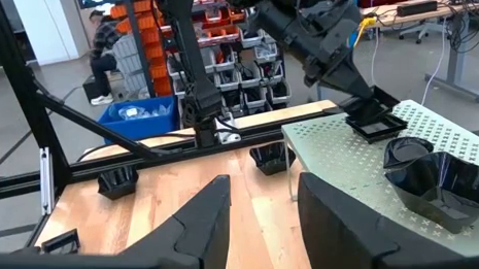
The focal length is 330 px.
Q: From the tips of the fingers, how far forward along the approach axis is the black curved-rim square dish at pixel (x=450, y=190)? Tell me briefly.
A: 21.1 cm forward.
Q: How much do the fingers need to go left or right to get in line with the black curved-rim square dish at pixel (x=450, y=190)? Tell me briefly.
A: Close to 22.6 cm right.
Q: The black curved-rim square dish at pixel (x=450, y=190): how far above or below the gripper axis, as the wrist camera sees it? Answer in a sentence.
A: Nudge it 12.9 cm down.
